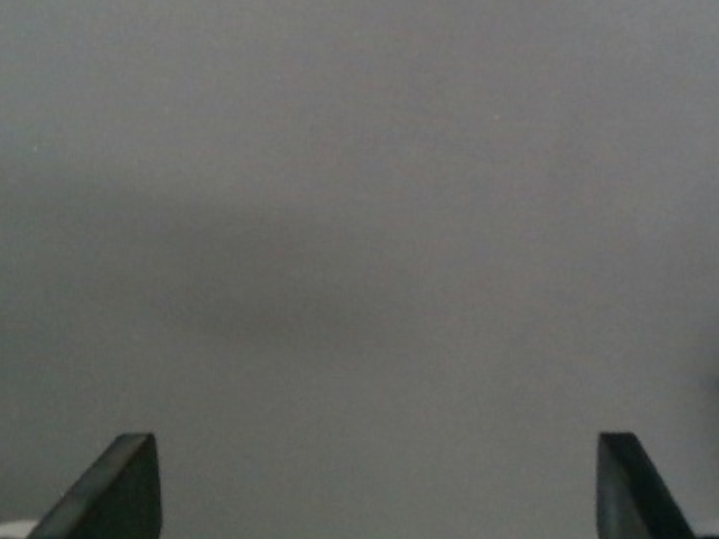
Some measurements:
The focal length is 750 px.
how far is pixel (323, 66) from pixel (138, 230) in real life Close to 19.6 cm.
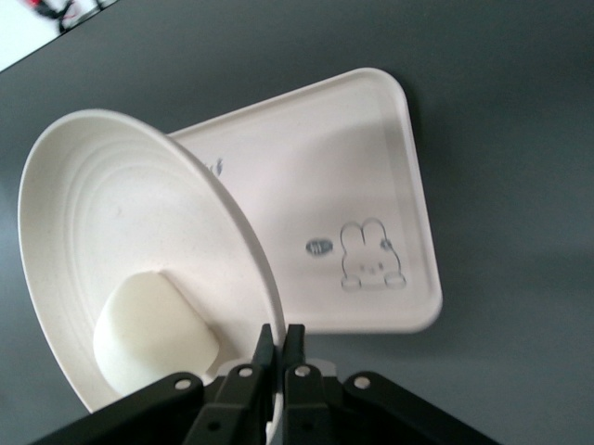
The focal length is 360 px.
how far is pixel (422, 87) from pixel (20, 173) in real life Close to 54.1 cm.
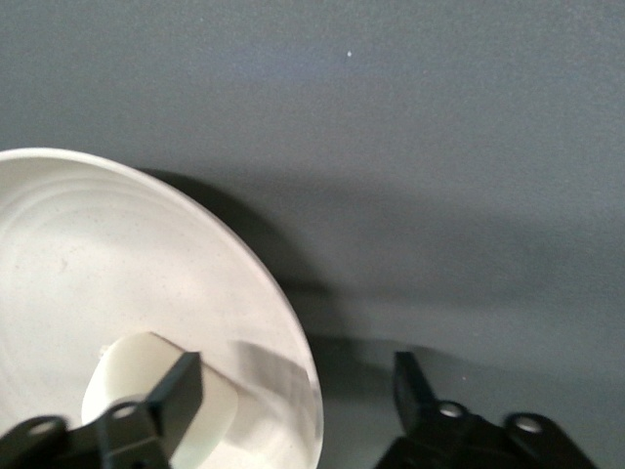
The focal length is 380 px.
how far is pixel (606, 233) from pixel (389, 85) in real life Close to 9.1 cm.
